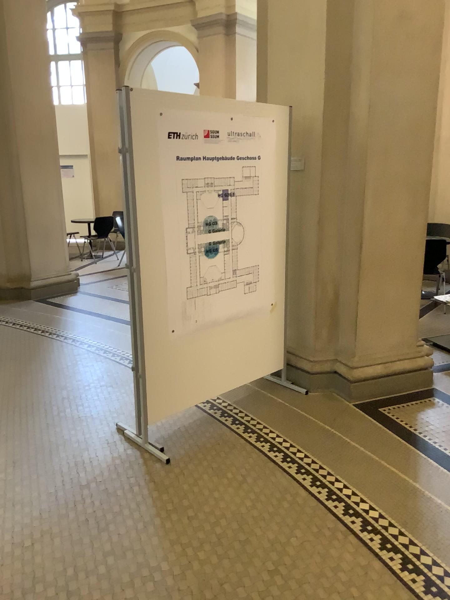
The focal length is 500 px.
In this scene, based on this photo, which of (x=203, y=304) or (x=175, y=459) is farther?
(x=203, y=304)

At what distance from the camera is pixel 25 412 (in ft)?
10.9

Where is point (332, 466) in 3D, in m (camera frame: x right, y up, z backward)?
(0.57, -0.90, -2.65)

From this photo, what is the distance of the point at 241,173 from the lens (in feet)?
9.92

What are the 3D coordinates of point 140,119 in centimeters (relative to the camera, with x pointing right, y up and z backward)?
(-43, 89, -249)

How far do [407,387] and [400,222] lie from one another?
116 centimetres

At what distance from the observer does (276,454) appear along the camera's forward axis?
109 inches

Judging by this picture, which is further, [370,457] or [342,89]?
[342,89]

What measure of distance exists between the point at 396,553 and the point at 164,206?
1953 millimetres

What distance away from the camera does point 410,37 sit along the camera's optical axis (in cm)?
304

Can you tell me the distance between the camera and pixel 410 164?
328 cm

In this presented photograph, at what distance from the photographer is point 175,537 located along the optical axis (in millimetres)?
2160

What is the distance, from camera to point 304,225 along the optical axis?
346 centimetres

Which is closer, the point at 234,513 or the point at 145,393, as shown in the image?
the point at 234,513

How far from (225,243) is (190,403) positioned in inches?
40.0

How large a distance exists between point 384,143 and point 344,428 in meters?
1.81

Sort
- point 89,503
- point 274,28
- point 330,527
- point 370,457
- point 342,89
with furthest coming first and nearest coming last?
point 274,28 > point 342,89 > point 370,457 > point 89,503 > point 330,527

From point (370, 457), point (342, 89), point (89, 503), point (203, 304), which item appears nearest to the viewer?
point (89, 503)

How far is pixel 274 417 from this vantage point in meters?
3.18

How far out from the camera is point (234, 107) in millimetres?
2906

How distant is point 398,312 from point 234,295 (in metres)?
1.22

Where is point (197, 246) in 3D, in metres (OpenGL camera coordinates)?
(-0.17, 0.30, -2.87)

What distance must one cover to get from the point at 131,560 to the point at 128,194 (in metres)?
1.69
